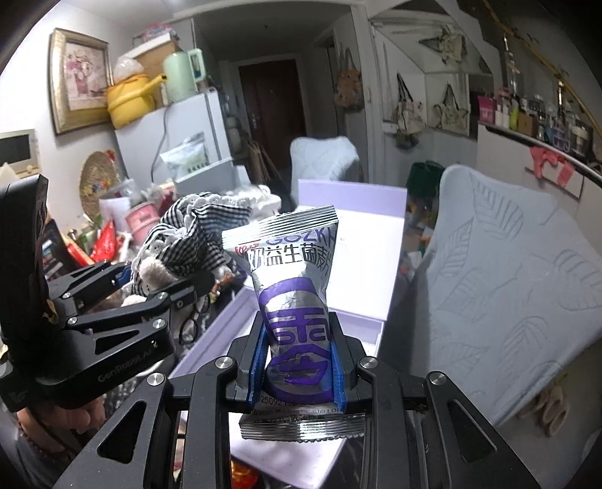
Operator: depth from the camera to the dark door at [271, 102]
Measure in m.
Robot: The z-distance from the camera to the dark door at [271, 102] is 3.068 m.
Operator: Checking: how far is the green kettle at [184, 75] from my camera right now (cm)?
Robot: The green kettle at [184, 75] sits 67.2 cm from the camera.
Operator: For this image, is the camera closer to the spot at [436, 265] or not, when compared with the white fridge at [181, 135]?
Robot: Yep
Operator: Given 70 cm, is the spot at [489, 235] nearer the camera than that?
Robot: Yep
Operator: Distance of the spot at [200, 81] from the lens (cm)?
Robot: The spot at [200, 81] is at a depth of 73.2 cm.
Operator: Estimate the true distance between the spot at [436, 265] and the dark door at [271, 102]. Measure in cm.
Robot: The direct distance between the spot at [436, 265] and the dark door at [271, 102] works out to 368.2 cm.
